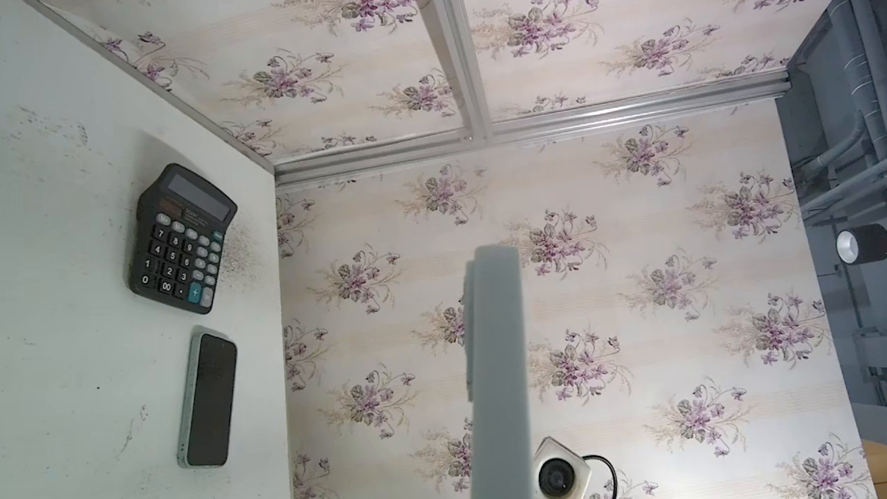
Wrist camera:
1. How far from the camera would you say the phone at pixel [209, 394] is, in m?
0.577
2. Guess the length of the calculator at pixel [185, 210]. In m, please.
0.149
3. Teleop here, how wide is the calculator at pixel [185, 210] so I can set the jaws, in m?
0.103
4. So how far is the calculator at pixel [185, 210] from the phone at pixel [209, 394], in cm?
21.2
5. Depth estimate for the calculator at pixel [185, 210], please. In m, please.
0.558
